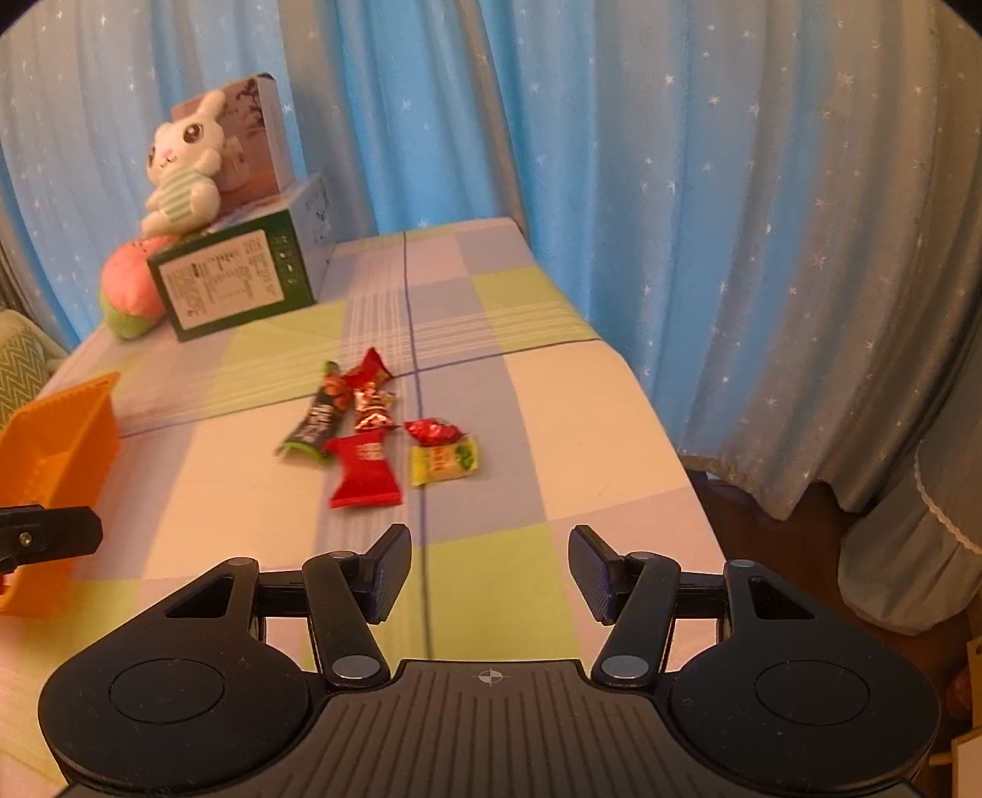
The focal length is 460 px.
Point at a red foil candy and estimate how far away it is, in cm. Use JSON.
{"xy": [428, 430], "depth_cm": 31.8}
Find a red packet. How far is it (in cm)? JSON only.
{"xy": [369, 483], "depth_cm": 29.5}
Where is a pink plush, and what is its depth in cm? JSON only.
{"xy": [127, 286], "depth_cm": 47.3}
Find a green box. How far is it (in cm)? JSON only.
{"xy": [261, 261], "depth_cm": 46.5}
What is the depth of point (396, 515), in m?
0.288
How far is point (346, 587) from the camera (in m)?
0.081
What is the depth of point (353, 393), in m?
0.362
